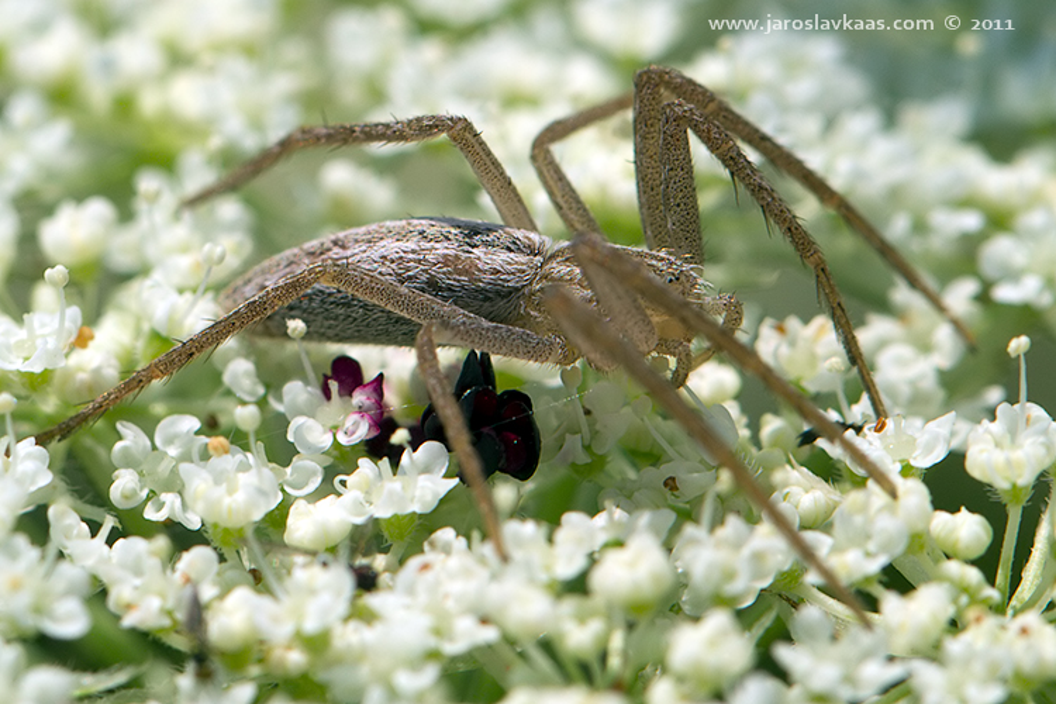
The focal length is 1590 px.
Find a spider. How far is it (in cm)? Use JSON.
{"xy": [544, 271], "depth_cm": 3.4}
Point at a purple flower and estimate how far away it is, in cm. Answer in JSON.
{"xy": [493, 421], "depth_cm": 3.1}
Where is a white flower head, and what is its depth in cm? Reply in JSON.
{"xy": [899, 442], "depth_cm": 3.0}
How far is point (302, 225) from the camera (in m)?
0.040
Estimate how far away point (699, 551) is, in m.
0.027
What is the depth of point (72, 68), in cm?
3.9
